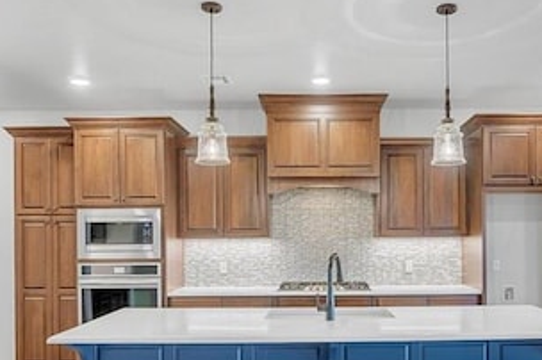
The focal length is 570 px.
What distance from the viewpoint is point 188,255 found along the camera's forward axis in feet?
19.4

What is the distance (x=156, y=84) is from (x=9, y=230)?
238 cm

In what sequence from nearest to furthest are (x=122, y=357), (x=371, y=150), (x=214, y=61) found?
1. (x=122, y=357)
2. (x=214, y=61)
3. (x=371, y=150)

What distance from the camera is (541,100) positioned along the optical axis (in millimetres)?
5584

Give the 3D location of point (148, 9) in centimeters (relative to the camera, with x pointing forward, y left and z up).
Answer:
(357, 69, 96)

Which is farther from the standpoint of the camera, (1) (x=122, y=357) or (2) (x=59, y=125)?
(2) (x=59, y=125)

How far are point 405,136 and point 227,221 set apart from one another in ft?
6.64

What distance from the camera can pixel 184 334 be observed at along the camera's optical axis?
2.73 metres

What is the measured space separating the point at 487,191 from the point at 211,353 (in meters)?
3.37

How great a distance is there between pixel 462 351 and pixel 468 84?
290 centimetres

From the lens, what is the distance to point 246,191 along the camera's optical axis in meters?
5.70

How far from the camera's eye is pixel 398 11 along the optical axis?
347 cm

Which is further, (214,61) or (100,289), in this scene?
(100,289)

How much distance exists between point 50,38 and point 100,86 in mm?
1249

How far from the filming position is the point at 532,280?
5.60 metres

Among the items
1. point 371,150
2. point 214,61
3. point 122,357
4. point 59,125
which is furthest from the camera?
point 59,125

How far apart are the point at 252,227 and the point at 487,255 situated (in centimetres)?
238

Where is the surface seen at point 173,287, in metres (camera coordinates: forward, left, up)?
(5.48, 0.91, -1.04)

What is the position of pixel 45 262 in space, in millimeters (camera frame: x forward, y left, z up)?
(5710, 2156, -823)

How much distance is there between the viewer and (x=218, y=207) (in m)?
5.72

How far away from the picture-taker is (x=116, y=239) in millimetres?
5398

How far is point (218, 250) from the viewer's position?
19.4 feet
